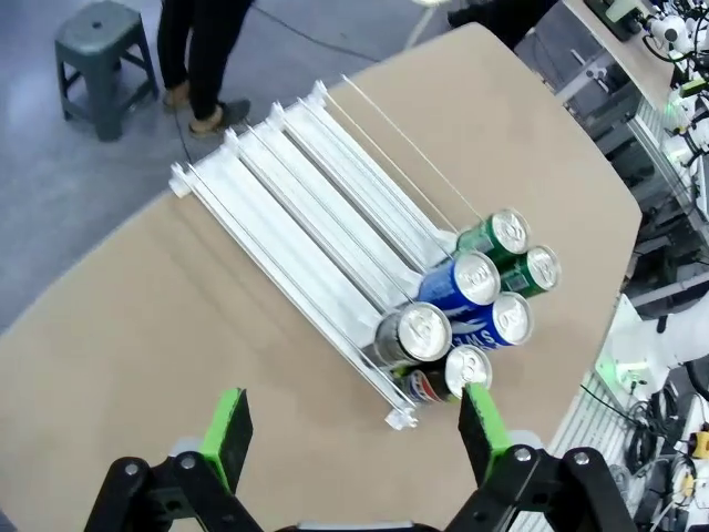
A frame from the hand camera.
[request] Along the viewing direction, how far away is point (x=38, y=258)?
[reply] 105.8 cm, roughly.
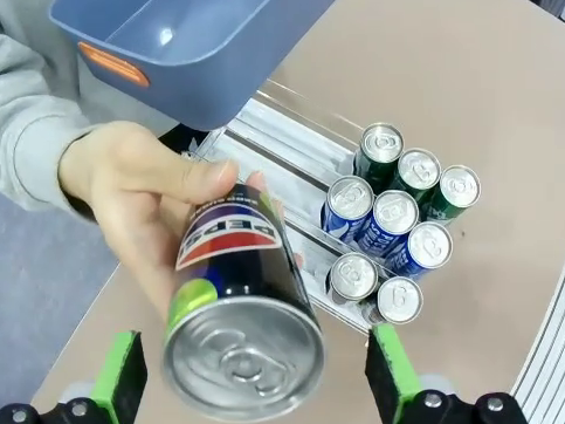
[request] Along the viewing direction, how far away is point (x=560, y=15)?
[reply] 144.1 cm, roughly.
